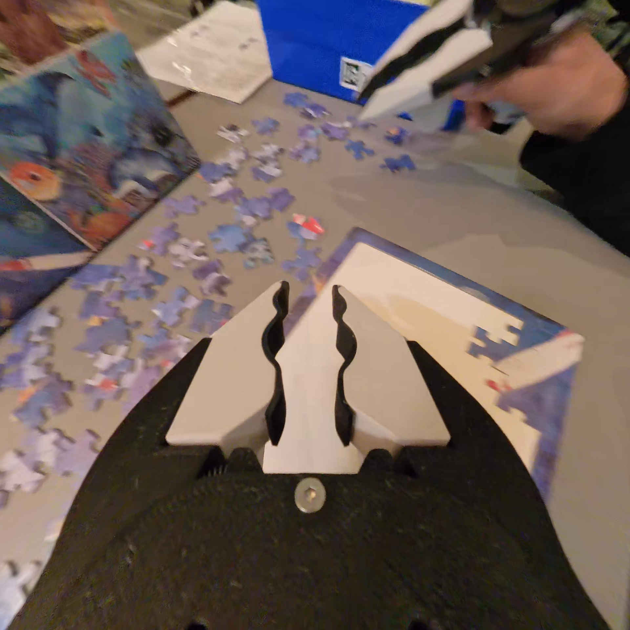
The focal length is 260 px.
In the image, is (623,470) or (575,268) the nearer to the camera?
(623,470)

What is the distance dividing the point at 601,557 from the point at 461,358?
13.3 cm

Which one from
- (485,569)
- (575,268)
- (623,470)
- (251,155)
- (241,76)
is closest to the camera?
(485,569)

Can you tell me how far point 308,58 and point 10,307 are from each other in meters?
0.428

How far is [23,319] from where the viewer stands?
0.220 m

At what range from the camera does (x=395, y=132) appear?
0.340 metres

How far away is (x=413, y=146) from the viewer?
32.9 centimetres

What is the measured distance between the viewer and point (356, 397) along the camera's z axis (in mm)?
74

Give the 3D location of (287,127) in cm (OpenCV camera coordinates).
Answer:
(-3.5, -24.2, 34.2)

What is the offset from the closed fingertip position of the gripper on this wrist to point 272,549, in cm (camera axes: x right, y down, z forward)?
(-0.7, 5.3, -10.9)

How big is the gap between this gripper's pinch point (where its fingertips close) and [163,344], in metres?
0.141

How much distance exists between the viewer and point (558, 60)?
0.190m

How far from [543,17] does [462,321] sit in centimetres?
20.2

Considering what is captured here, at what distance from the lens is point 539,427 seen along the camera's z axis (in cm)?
18.8

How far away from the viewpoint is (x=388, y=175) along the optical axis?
30.4 centimetres

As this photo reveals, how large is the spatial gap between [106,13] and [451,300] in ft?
1.202

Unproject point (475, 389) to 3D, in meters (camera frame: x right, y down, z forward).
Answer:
(0.121, 0.056, 0.199)

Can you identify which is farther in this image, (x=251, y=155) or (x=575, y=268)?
(x=251, y=155)

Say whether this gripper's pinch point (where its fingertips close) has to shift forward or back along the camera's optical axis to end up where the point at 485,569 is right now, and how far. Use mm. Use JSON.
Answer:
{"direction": "back", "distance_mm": 111}

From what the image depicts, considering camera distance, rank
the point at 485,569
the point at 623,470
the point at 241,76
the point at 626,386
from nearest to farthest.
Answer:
the point at 485,569
the point at 623,470
the point at 626,386
the point at 241,76

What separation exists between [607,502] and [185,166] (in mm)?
453

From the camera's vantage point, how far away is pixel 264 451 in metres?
0.174

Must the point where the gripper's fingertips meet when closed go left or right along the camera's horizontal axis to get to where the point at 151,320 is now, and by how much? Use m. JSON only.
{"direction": "left", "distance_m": 0.137}

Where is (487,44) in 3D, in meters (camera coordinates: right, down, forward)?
(0.119, -0.186, 0.182)

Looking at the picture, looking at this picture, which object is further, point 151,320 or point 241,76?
point 241,76

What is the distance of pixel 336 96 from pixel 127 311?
0.390m

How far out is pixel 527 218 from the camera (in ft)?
0.906
